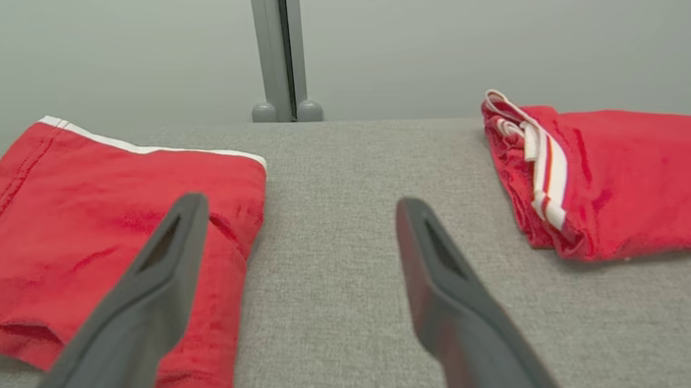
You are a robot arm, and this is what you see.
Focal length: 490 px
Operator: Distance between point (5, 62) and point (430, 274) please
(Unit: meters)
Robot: 0.859 meters
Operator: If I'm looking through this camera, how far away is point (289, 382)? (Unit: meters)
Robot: 0.224 meters
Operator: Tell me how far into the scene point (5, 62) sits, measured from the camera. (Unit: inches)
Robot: 27.9 inches
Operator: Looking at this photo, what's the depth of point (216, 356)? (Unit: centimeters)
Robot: 21.2 centimeters
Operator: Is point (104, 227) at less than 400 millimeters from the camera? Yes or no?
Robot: yes
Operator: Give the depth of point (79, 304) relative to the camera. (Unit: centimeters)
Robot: 20.7 centimeters
